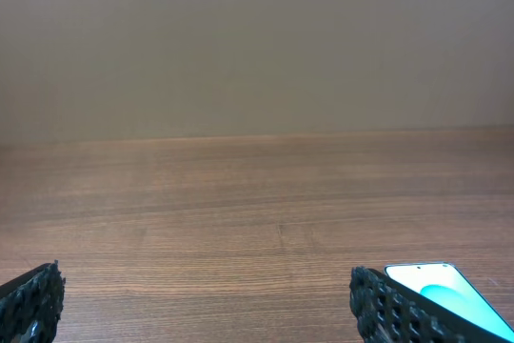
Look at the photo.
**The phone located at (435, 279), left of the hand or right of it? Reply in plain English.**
Measured against the claw, the phone located at (435, 279) lies right.

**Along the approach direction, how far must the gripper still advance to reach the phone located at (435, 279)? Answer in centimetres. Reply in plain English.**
In the gripper's forward direction, the gap from the tips to the phone located at (435, 279) measures 14.6 cm.

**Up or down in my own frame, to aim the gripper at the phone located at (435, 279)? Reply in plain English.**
To aim directly at the phone located at (435, 279), the end effector must shift, in its own frame, down.

